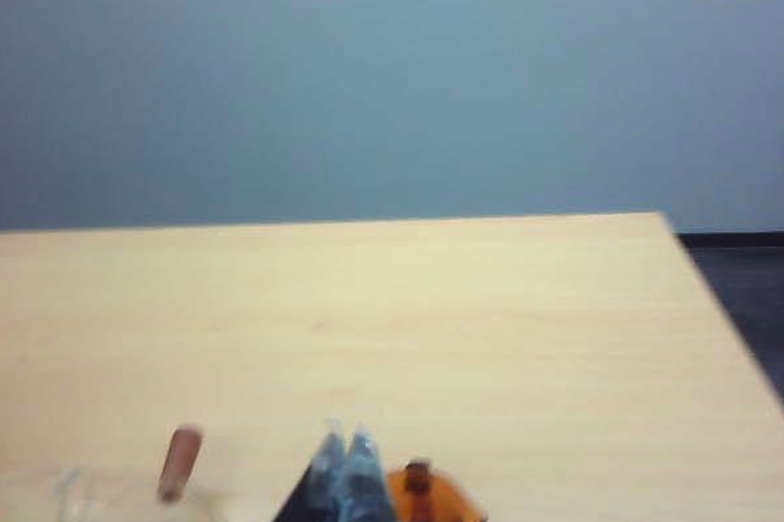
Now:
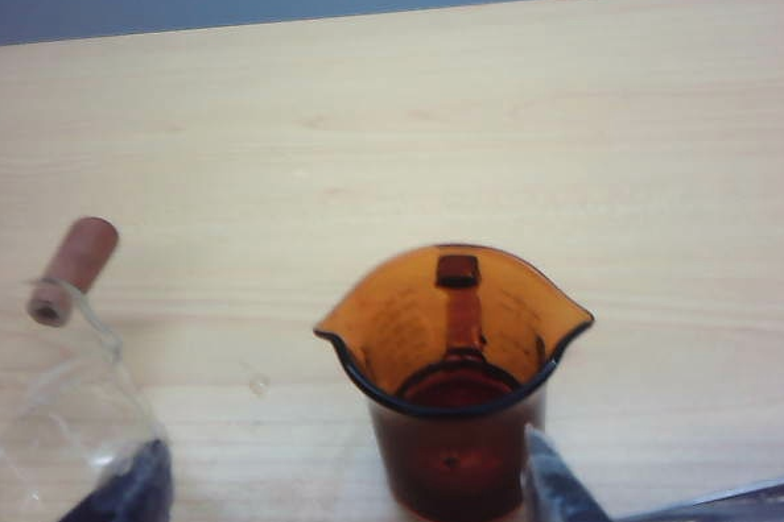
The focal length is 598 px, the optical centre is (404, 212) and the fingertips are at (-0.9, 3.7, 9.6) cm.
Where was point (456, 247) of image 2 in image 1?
[417, 470]
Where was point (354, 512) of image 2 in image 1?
out of view
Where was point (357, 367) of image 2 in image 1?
out of view
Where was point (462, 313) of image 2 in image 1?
[419, 512]
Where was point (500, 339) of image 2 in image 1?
out of view
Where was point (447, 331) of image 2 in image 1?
out of view
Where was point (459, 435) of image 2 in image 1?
out of view
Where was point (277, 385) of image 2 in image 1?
out of view
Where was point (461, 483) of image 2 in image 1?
out of view
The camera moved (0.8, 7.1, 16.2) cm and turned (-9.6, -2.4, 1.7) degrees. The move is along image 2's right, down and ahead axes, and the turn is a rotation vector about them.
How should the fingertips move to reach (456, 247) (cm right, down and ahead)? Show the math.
Match in image 1: (417, 470)
Lens distortion: small
With the camera's turn undone = (417, 470) rotated by (9.6, 2.4, -1.7) degrees = (447, 358)
Parallax in y = 358 − 247 = 111 px
Pixels from centre = 358 − 212 = 146 px
Depth = (focal length × move down − pixels from centre × move ahead) / parallax = (598 × 7.1 − 146 × 16.2) / 111 = (4245.8 − 2365.2) / 111 = 1880.6 / 111 = 16.9 cm
Right of the camera = (x − centre x) × depth / focal length = (456 − 404) × 16.9 / 598 = 1.5 cm
Down from the camera = (y − centre y) × depth / focal length = (247 − 212) × 16.9 / 598 = 1.0 cm
From the fingertips = (right, down, depth) − fingertips = (1.5, 1.0, 16.9) − (-0.9, 3.7, 9.6) = (2.4, -2.7, 7.3) cm
Would the fingertips close on that exact spot? no
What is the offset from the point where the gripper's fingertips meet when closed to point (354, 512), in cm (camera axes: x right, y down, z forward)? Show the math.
Match in image 1: out of view, so can't triangulate
Estimated depth ≈ 17.9 cm
Right of the camera = (x − centre x) × depth / focal length = (354 − 404) × 17.9 / 598 = -1.5 cm
Down from the camera = (y − centre y) × depth / focal length = (512 − 212) × 17.9 / 598 = 9.0 cm
From the fingertips = (right, down, depth) − fingertips = (-1.5, 9.0, 17.9) − (-0.9, 3.7, 9.6) = (-0.6, 5.3, 8.3) cm
Would the fingertips close on that exact spot? no
